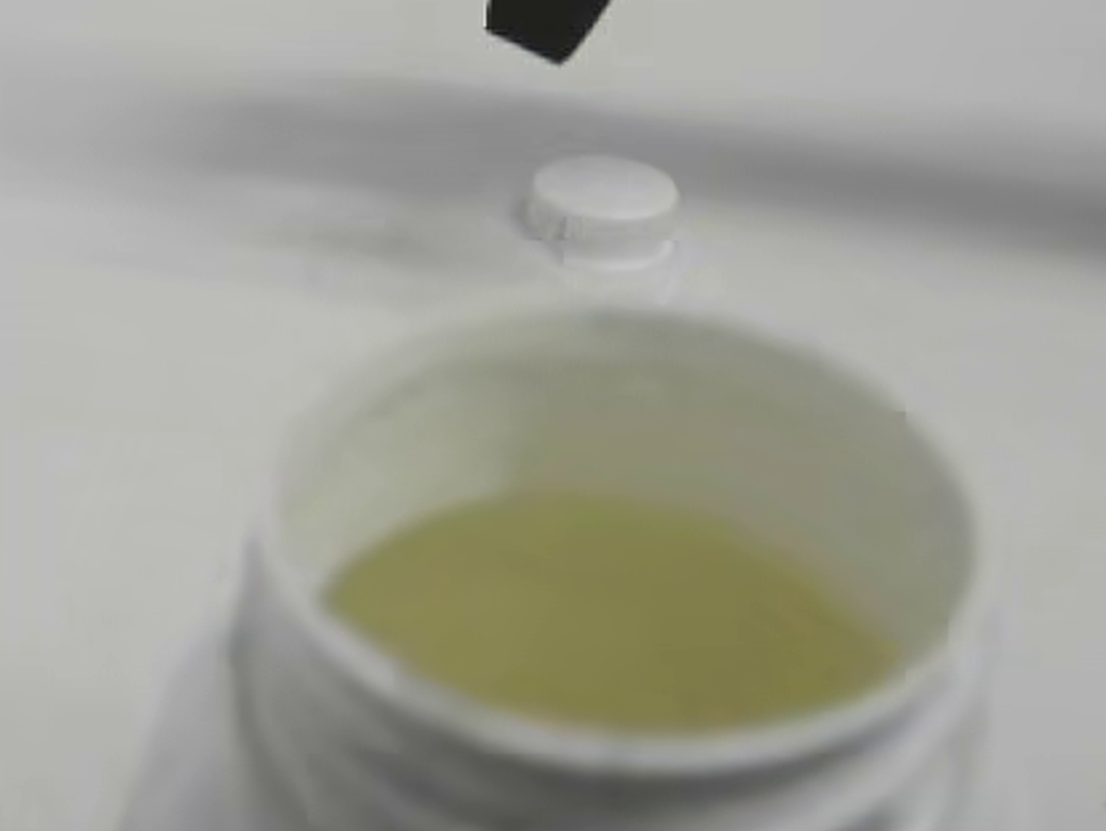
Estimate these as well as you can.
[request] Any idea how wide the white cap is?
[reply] Roughly 0.038 m
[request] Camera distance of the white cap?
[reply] Roughly 0.331 m
